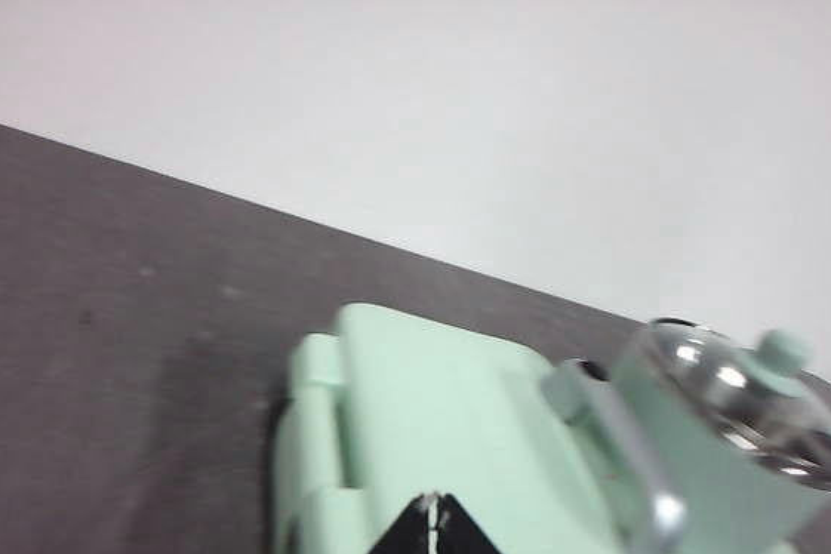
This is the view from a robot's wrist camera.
Q: For alignment with the lid seen at (750,393), what lateral step should the arm take? Reply in plain English.
A: 7.9 in right.
Q: How far is the lid seen at (750,393) beyond where the jaws currently end, along the gripper axis? Reply in plain English.
A: Roughly 11.3 in ahead of the tips.
